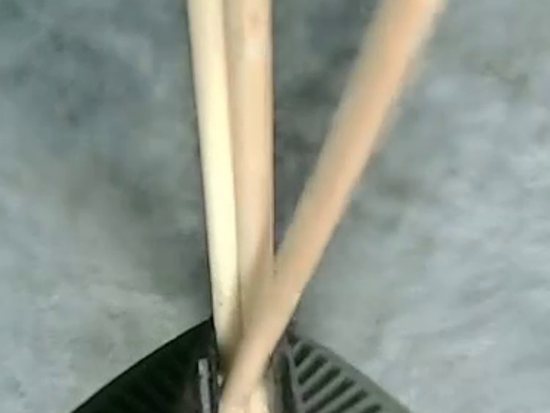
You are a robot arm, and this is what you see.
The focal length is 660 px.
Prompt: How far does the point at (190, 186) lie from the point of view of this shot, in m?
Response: about 0.109 meters

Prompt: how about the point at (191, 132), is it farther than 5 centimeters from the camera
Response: yes

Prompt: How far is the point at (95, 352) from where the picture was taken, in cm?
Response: about 13.9 centimeters

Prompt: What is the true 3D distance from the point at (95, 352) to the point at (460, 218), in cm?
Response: about 8.2 centimeters

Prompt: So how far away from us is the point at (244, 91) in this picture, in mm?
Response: about 92 millimeters

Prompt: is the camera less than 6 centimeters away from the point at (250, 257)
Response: no

